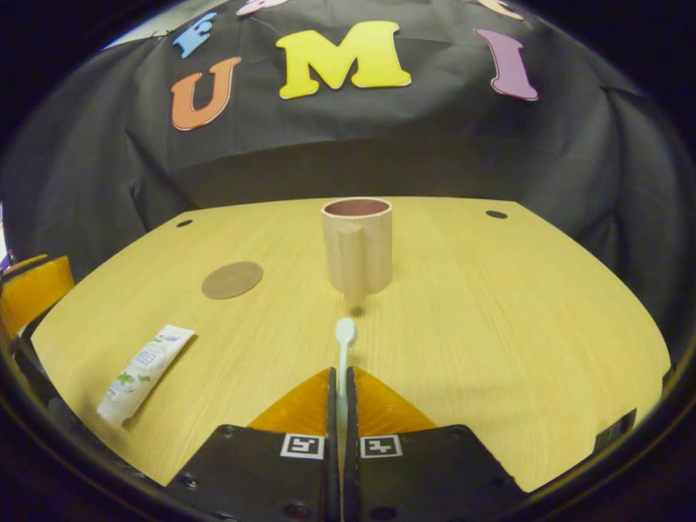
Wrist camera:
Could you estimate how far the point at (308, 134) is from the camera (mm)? 553mm
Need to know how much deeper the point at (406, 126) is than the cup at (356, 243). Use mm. 298mm
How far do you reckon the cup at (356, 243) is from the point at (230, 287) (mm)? 182mm
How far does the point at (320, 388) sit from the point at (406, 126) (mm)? 618mm
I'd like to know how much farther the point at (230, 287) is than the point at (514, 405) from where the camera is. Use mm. 162mm
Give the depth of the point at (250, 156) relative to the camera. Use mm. 587mm
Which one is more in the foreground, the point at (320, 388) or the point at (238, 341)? the point at (320, 388)
